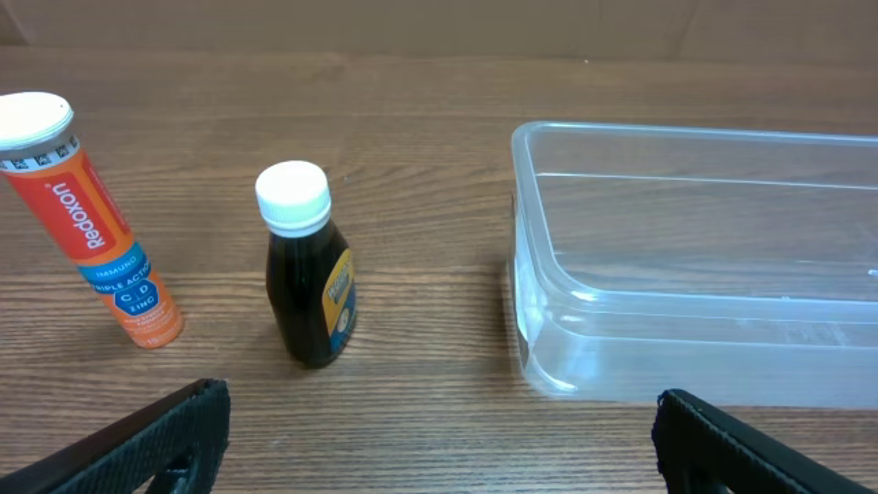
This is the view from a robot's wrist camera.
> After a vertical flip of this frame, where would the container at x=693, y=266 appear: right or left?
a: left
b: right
b
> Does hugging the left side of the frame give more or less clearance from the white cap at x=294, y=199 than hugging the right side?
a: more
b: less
b
